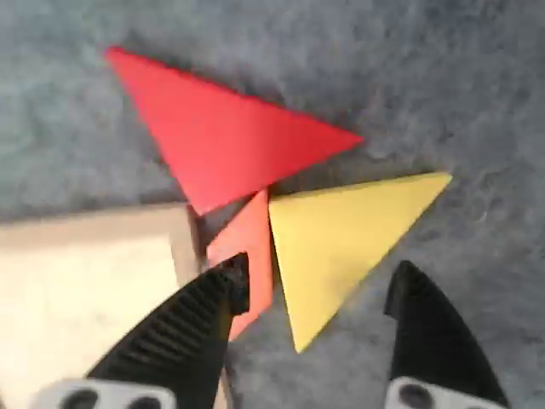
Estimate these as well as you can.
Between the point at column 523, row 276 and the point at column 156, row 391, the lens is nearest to the point at column 156, row 391.
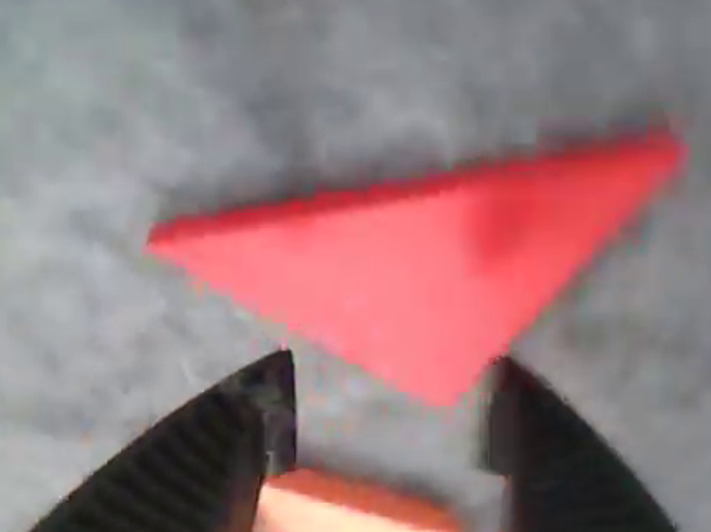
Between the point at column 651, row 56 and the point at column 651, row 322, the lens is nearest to the point at column 651, row 56.
